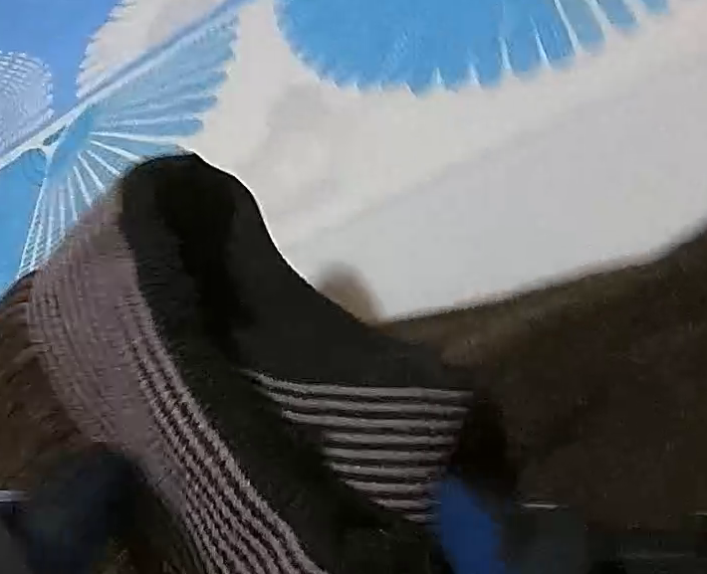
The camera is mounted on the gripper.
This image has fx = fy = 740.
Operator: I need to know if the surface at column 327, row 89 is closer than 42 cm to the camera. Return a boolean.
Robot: True
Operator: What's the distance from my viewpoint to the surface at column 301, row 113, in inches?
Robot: 13.0 in
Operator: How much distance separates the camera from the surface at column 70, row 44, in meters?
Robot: 0.516 m
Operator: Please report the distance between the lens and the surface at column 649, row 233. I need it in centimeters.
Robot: 21.5 cm
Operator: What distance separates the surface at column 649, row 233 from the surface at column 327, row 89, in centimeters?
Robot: 16.9 cm
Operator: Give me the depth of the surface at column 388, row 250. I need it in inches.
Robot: 10.4 in
